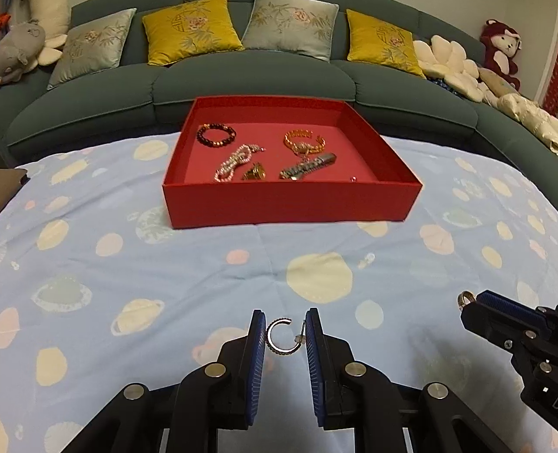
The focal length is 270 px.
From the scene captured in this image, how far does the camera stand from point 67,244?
0.210 meters

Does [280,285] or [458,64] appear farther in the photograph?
[458,64]

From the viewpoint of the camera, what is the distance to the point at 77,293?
0.175 m

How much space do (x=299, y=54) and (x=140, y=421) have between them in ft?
4.340

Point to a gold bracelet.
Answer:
(304,141)

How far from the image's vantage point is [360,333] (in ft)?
0.581

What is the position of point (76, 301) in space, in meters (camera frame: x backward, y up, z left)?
(-0.169, -0.056, 0.168)

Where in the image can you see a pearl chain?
(236,163)

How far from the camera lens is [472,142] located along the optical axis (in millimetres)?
1012

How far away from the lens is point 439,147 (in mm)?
452

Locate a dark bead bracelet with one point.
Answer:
(216, 134)

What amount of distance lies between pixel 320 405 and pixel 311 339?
32mm

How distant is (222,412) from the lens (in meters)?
0.061

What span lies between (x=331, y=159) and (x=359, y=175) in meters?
0.042

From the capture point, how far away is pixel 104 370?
0.136 metres

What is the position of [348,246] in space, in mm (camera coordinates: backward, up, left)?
(-237, -18, -63)

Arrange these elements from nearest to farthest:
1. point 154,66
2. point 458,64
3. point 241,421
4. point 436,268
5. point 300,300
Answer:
point 241,421 < point 300,300 < point 436,268 < point 154,66 < point 458,64

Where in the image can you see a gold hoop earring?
(282, 337)

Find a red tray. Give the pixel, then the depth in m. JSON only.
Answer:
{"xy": [286, 204], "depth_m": 0.235}

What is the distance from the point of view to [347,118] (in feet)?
1.315

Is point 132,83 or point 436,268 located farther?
point 132,83

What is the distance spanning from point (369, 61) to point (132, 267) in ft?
4.392

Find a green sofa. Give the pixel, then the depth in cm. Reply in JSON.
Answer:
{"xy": [242, 86], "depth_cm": 78.9}
